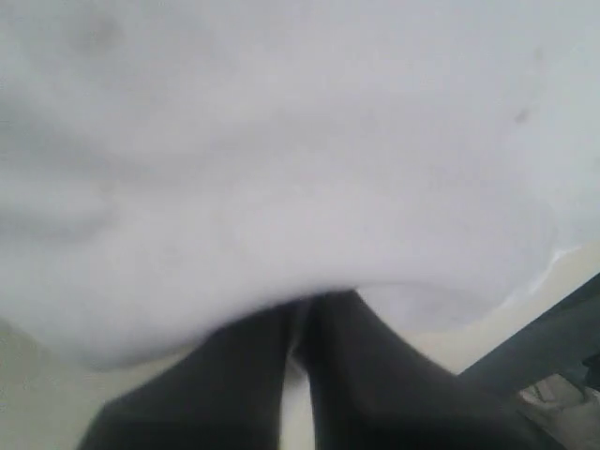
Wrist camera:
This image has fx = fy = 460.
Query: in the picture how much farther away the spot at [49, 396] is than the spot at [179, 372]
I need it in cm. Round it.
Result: 3 cm
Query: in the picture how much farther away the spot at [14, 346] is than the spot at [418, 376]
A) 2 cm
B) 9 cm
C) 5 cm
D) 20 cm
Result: A) 2 cm
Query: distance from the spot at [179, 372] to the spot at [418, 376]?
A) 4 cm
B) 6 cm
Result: A) 4 cm
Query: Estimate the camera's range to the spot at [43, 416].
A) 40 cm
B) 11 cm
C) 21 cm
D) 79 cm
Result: B) 11 cm
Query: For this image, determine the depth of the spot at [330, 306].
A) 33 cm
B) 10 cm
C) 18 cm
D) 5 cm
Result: B) 10 cm
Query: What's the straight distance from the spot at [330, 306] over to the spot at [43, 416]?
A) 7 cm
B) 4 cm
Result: A) 7 cm
